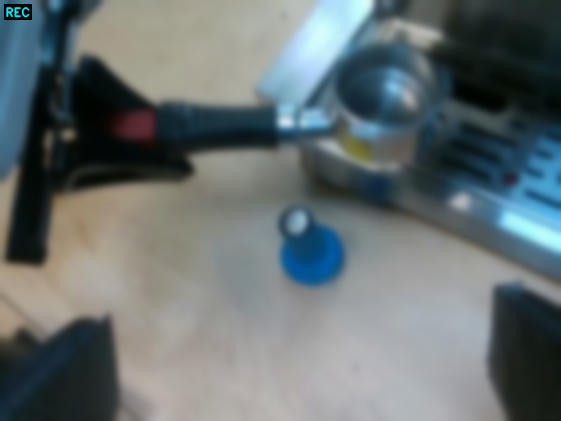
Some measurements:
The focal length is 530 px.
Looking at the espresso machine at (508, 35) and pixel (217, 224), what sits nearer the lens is the espresso machine at (508, 35).
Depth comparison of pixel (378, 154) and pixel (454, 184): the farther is pixel (454, 184).
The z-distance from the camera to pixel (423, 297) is 40.2 cm.
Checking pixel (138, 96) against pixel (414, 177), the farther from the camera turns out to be pixel (414, 177).
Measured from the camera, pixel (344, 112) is 28.1 cm away.
